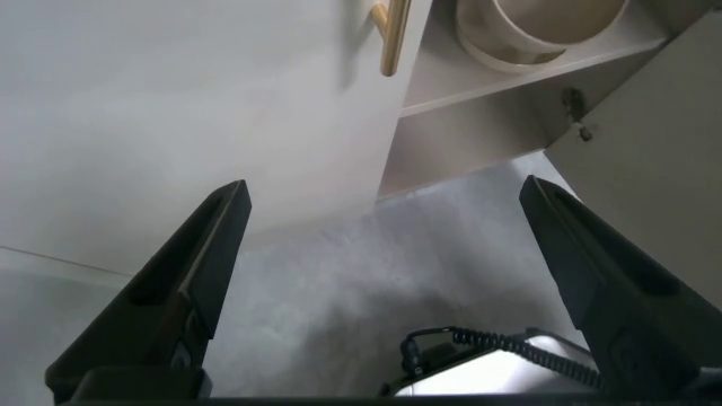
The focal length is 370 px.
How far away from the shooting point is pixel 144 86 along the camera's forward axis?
0.195 meters

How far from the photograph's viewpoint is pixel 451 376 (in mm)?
472

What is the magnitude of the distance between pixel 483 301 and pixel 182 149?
2.122 ft

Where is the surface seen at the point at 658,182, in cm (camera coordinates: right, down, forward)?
(44.2, -3.8, 53.5)

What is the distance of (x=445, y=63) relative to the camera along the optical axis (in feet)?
1.377

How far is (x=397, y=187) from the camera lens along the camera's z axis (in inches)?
26.31

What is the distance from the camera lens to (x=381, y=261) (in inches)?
29.31

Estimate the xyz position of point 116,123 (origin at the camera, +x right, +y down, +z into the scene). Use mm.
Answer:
(-144, -50, 217)

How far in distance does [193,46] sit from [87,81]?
0.056 meters

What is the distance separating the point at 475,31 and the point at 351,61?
8.57 inches

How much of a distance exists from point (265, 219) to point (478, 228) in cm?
47.6

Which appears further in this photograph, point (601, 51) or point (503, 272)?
point (503, 272)

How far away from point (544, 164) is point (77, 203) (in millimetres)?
850

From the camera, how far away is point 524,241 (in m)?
0.777

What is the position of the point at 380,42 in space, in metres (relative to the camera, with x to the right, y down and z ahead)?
(0.014, -0.106, 0.235)

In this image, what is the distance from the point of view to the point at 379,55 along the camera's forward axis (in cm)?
24.9

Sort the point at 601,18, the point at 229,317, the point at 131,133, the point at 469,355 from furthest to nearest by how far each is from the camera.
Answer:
the point at 229,317
the point at 469,355
the point at 601,18
the point at 131,133

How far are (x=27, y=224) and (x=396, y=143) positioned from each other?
534 millimetres

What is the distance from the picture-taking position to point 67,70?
6.82 inches

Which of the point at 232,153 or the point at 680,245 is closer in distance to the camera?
the point at 232,153

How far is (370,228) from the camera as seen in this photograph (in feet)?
2.499

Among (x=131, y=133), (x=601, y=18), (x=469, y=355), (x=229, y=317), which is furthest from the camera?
(x=229, y=317)

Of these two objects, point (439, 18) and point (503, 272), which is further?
point (503, 272)
